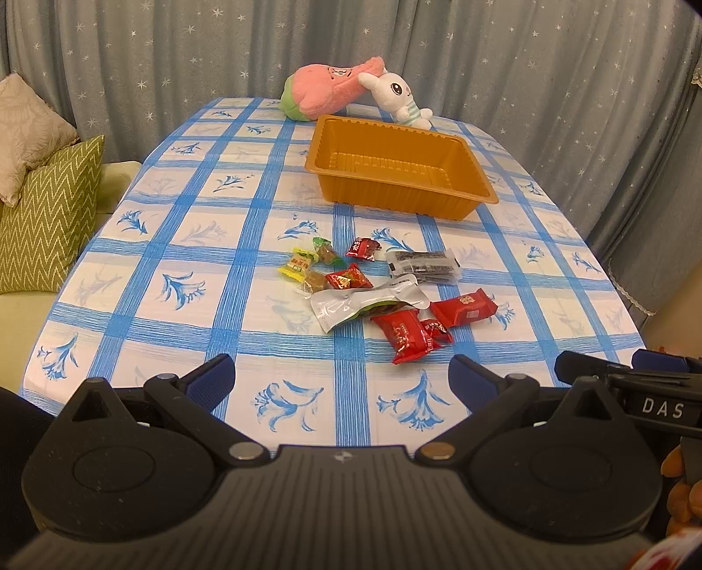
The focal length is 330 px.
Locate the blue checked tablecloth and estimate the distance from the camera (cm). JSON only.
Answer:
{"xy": [184, 246], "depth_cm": 36.4}

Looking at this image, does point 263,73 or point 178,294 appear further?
point 263,73

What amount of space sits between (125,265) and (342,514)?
0.388 meters

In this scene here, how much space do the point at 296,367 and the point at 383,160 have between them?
428 mm

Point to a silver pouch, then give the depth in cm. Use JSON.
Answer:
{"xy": [363, 305], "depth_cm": 30.6}

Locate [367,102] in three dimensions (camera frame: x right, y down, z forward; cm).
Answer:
(7.2, -49.2, 82.5)

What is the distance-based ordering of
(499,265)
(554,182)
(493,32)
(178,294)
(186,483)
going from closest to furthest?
(186,483), (178,294), (499,265), (493,32), (554,182)

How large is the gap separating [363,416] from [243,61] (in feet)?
3.038

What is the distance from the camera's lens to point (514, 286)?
389mm

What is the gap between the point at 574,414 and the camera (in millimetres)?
64

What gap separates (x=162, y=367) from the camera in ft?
0.838

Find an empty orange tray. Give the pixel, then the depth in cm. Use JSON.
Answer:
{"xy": [464, 206], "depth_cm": 44.3}

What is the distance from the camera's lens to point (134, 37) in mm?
608

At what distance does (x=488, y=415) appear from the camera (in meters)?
0.071

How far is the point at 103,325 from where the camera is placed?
269mm

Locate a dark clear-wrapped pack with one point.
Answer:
(423, 265)

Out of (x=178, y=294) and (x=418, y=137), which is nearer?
(x=178, y=294)

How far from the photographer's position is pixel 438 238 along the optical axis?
1.429 feet

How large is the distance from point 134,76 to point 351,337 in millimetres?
1010

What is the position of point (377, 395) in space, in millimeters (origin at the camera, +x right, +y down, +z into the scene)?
(30, 102, 269)

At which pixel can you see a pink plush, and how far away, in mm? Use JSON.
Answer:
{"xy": [327, 90], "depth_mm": 610}

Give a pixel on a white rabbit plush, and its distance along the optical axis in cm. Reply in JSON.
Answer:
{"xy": [401, 99], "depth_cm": 61.7}

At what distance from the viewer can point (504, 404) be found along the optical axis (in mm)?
75
